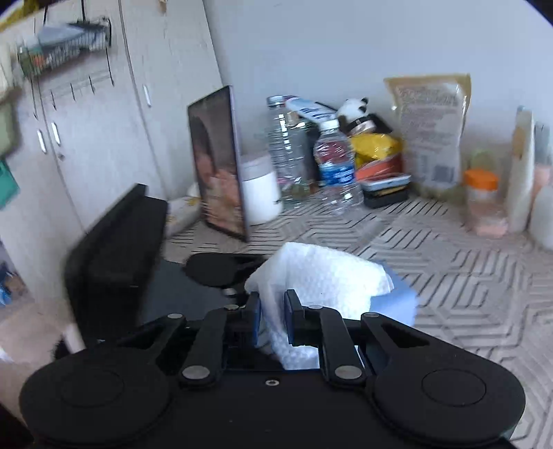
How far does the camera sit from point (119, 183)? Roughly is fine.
Approx. 80 cm.
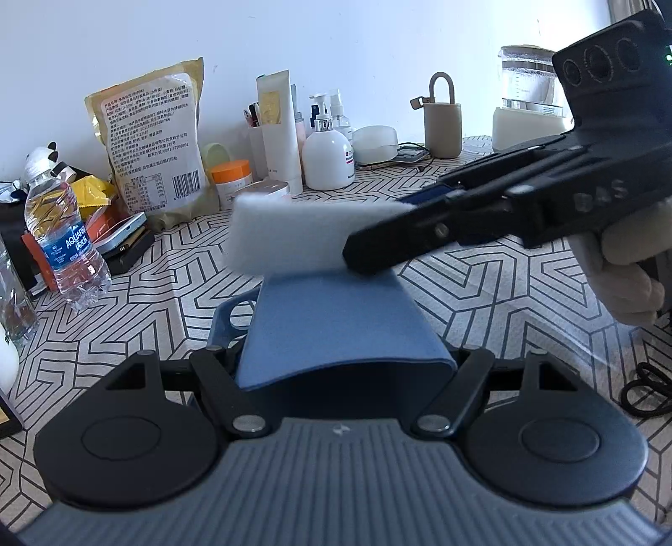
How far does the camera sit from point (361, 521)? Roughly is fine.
Approx. 4 cm.
